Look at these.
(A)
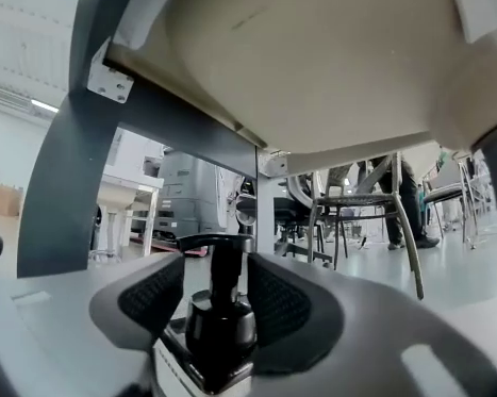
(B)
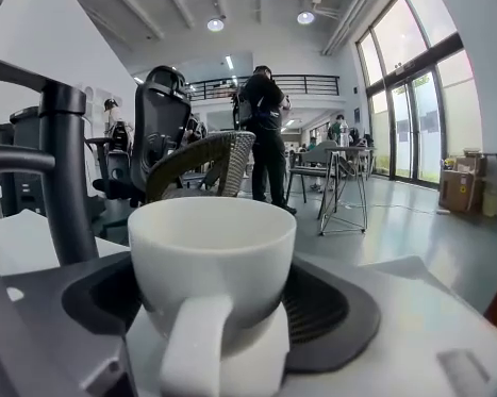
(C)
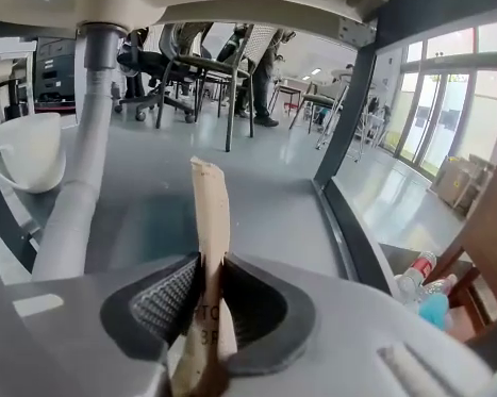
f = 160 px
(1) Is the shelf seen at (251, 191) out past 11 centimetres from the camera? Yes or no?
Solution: Yes
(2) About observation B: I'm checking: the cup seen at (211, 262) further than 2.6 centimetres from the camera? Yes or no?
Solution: Yes
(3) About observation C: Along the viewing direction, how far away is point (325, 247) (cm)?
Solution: 17.7 centimetres
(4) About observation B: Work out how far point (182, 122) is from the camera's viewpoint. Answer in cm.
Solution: 100.6 centimetres
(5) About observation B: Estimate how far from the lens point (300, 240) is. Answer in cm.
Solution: 116.9 centimetres
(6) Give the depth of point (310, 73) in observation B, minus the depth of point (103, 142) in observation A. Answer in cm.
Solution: 470.0 centimetres
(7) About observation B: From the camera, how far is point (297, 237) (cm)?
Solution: 123.1 centimetres
